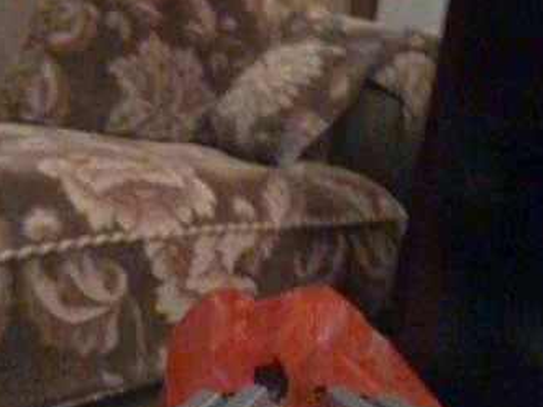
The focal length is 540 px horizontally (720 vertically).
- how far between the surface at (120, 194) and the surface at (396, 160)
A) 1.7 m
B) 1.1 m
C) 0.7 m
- C
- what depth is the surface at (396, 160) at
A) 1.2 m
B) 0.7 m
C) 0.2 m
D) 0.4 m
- A
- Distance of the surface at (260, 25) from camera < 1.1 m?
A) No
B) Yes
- A
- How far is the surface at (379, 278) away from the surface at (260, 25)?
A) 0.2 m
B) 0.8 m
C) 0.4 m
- B
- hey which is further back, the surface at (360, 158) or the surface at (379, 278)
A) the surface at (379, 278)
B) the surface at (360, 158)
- B
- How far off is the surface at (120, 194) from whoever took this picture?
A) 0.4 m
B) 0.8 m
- B
